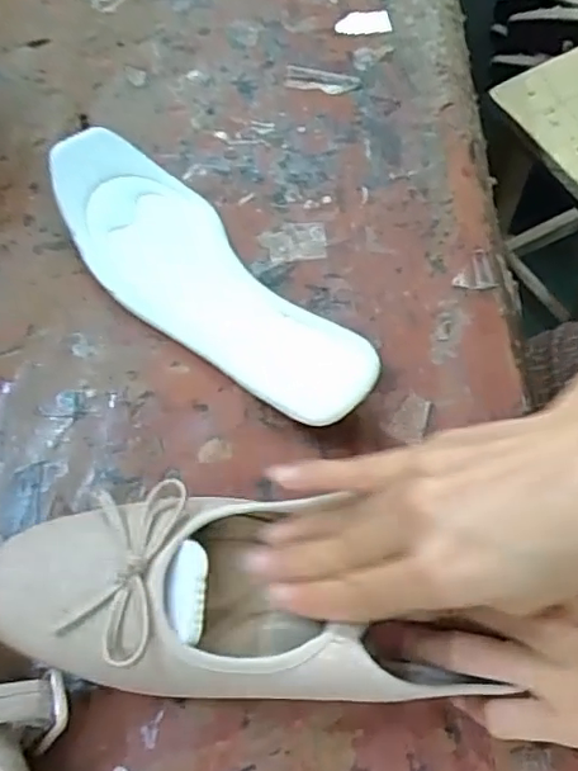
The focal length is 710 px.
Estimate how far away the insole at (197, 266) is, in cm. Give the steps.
Endpoints: (50, 148), (353, 411)
Real span ≈ 21.7 cm
Apparent span = √((353 − 50)² + (411 − 148)²) = 401 px
Distance = focal length × real span ÷ apparent span = 710 × 21.7 ÷ 401 = 38.4 cm
